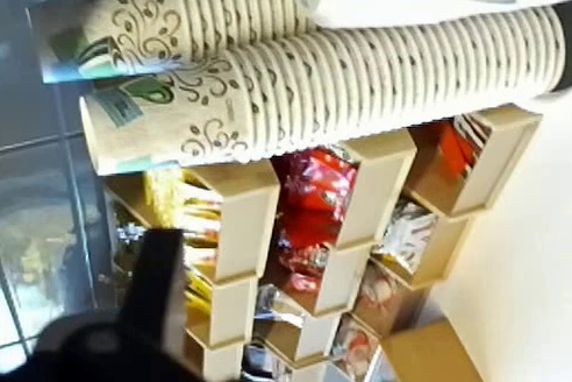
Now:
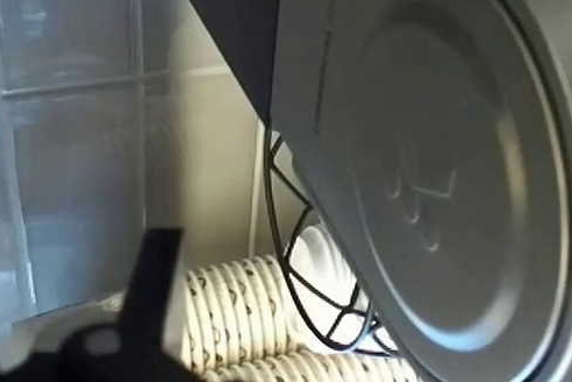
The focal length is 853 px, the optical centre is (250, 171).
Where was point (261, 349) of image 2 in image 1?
[270, 31]
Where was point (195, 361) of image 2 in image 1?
[207, 41]
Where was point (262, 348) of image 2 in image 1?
[271, 30]
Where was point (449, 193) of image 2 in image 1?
out of view
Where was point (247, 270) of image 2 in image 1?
out of view
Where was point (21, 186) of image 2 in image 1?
out of view
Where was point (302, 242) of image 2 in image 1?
out of view
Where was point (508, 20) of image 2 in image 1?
out of view
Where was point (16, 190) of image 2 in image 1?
out of view
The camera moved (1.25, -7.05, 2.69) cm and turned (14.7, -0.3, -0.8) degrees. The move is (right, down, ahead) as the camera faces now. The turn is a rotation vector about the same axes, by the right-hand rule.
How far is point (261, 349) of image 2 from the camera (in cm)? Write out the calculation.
In image 1: (270, 31)
Lens distortion: small
Corrected for the turn = (270, 31) rotated by (-14.7, 0.3, 0.8) degrees = (275, 252)
Disparity in y = 252 − 349 = -97 px
Pixels from centre = 252 − 171 = 81 px
Depth = (focal length × move down − pixels from centre × move ahead) ÷ disparity = (853 × (-7.05) − 81 × 2.69) ÷ (-97) = (-6013.65 − 217.89) ÷ (-97) = -6231.54 ÷ (-97) = 64.2 cm
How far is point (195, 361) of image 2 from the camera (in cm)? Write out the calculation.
In image 1: (207, 41)
Lens distortion: small
Corrected for the turn = (207, 41) rotated by (-14.7, 0.3, 0.8) degrees = (212, 261)
Disparity in y = 261 − 361 = -100 px
Pixels from centre = 261 − 171 = 90 px
Depth = (focal length × move down − pixels from centre × move ahead) ÷ disparity = (853 × (-7.05) − 90 × 2.69) ÷ (-100) = (-6013.65 − 242.1) ÷ (-100) = -6255.75 ÷ (-100) = 62.6 cm
